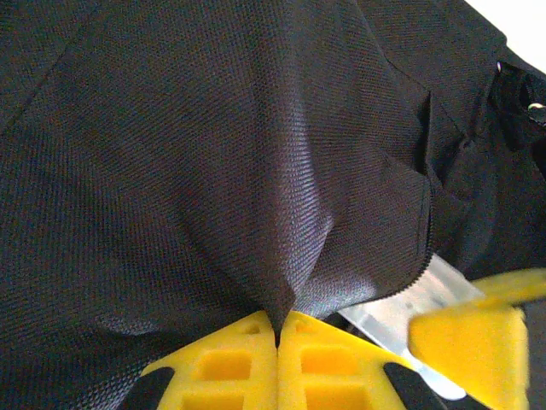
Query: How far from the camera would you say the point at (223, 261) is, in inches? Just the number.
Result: 3.5
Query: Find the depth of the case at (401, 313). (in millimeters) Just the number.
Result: 132
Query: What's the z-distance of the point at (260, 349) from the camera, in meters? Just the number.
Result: 0.070
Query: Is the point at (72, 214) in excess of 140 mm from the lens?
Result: no
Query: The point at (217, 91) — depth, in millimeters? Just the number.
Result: 87
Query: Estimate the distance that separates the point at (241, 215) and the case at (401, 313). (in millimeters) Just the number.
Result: 83
